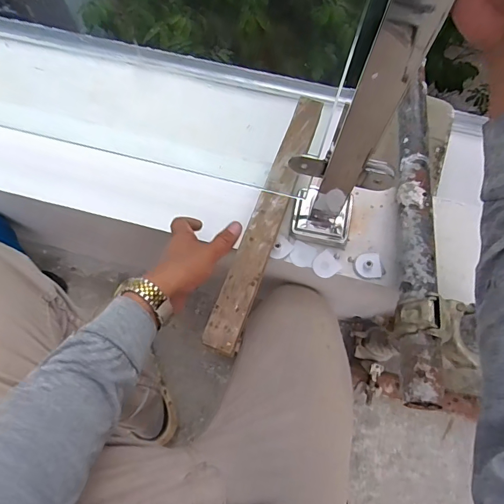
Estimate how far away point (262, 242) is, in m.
0.543
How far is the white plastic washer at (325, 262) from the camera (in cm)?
58.3
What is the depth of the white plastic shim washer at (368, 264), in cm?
58.2
